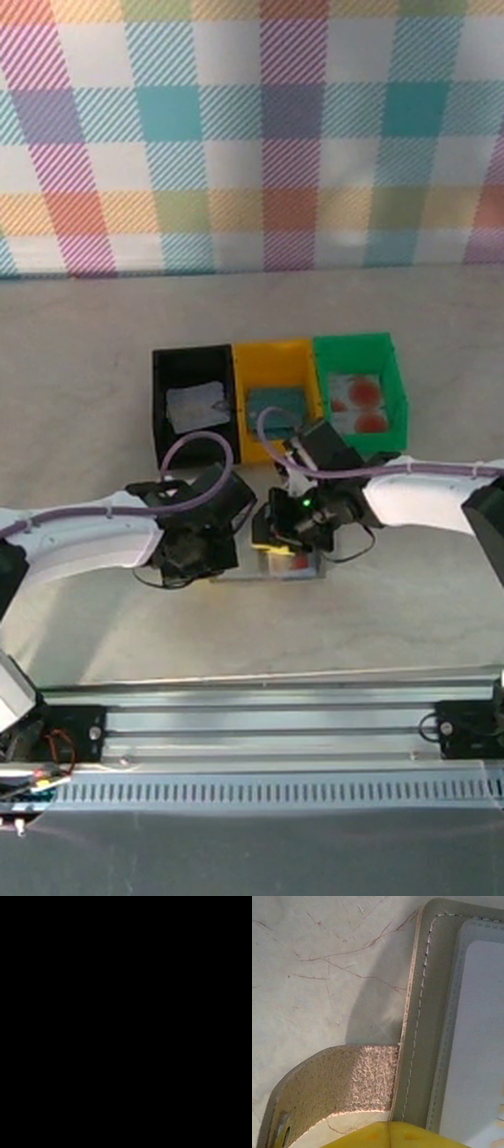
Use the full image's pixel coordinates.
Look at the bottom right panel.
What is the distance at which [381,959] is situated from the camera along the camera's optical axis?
8.2 centimetres

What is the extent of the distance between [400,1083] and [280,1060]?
36mm

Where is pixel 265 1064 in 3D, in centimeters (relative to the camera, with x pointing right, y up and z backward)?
(-3.3, -1.2, -8.4)

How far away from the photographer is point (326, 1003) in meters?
0.082

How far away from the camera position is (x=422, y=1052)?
8.1cm

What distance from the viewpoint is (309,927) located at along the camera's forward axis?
0.078 metres

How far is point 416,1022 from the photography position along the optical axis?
3.16 inches

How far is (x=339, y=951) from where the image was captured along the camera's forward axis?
0.262 feet

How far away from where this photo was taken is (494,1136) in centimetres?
8.7

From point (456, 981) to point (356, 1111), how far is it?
0.050 m

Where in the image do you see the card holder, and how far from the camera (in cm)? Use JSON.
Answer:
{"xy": [423, 1013], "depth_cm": 7.9}

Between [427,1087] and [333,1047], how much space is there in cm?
2.9

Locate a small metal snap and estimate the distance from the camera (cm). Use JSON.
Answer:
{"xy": [283, 1133], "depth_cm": 6.7}

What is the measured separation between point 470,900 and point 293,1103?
0.073 metres

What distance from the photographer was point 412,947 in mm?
82

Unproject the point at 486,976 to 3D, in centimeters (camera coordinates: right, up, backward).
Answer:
(2.9, 1.2, -7.6)
